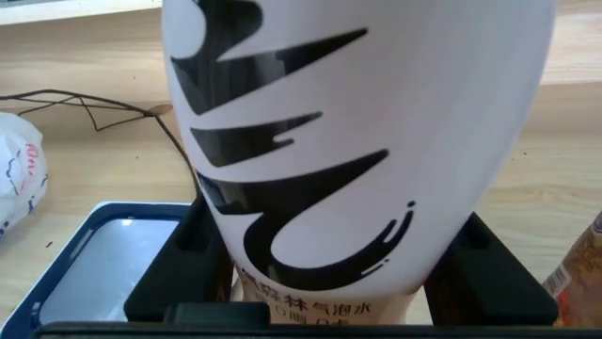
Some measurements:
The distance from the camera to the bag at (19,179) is 11.6 inches.
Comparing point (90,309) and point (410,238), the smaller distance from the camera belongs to point (410,238).
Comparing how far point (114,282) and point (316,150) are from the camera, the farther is point (114,282).
